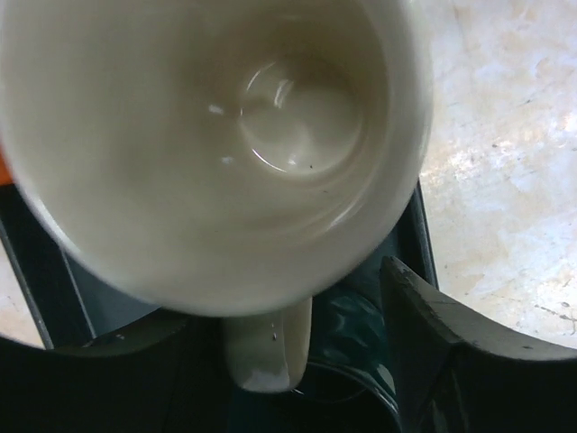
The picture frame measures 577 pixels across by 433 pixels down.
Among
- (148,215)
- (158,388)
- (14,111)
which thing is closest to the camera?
(158,388)

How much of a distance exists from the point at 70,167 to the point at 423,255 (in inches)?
6.22

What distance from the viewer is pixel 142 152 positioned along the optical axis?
123 mm

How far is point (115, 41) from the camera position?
0.354 feet

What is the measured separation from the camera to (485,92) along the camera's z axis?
0.626ft

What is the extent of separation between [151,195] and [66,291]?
18.4 centimetres

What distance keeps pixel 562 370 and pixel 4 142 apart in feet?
0.360

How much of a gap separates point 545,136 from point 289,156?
13.2 centimetres

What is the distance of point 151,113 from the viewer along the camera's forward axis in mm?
128

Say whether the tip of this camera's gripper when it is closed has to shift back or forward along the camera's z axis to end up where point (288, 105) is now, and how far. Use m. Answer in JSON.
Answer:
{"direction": "forward", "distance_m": 0.054}

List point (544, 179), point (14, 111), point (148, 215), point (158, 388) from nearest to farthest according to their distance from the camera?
point (158, 388) → point (14, 111) → point (148, 215) → point (544, 179)

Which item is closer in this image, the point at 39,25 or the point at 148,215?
the point at 39,25

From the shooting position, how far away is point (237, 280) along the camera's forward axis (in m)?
0.093

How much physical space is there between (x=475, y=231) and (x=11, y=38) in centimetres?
20.7

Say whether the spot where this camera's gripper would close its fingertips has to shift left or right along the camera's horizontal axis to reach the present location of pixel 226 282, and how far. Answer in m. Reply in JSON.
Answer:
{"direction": "left", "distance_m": 0.025}

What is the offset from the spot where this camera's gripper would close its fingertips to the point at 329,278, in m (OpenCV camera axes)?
(-0.002, -0.006, -0.067)

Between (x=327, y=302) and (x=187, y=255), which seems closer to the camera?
(x=187, y=255)

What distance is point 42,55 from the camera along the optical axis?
92 mm

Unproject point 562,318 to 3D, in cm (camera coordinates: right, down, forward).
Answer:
(15.5, 5.8, 20.8)

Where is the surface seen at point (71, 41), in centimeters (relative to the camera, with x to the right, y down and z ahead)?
(-5.2, -4.2, 9.7)

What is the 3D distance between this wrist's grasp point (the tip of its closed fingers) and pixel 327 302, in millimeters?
79

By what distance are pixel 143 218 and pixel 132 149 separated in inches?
0.90

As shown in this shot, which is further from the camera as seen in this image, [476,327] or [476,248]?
[476,248]

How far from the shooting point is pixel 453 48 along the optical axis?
0.189m

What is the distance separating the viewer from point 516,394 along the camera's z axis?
5.1cm

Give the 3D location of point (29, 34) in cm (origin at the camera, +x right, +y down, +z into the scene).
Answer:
(-5.7, -4.0, 8.8)

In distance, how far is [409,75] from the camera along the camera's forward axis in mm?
73
